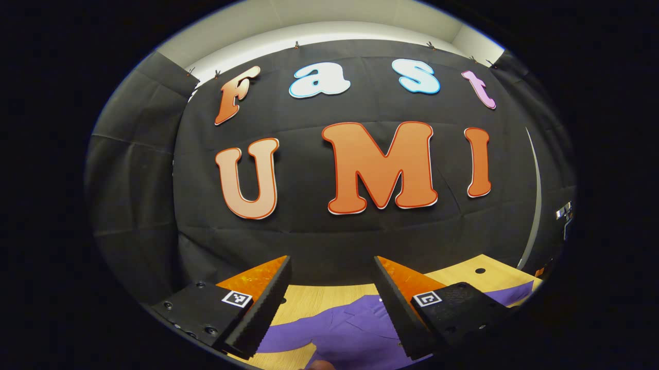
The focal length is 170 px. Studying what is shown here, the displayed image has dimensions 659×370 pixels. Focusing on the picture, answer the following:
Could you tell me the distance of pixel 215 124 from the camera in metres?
0.576

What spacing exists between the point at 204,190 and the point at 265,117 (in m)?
0.455

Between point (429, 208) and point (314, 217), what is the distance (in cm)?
40.0

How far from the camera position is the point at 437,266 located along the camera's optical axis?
56.4cm

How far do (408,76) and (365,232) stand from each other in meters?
0.722

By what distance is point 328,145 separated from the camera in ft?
1.685

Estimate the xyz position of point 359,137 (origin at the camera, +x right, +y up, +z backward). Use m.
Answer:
(0.093, 0.184, -0.489)

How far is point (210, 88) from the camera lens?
573 millimetres

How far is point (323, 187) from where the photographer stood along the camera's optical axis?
53.1 centimetres

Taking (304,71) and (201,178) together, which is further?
(201,178)

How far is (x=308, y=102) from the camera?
20.01 inches

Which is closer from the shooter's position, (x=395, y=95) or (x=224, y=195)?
(x=395, y=95)

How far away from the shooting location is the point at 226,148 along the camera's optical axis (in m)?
0.567

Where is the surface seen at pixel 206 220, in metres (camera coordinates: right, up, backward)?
(-0.567, -0.163, -0.589)

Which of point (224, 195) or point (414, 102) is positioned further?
point (224, 195)

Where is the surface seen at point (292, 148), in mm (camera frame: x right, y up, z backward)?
(-125, 155, -526)

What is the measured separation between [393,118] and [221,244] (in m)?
0.913

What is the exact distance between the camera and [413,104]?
1.527ft

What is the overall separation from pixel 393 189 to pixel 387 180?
0.039 m

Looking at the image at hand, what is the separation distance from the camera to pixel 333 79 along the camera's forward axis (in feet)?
1.611

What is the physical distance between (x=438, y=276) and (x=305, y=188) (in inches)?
29.01
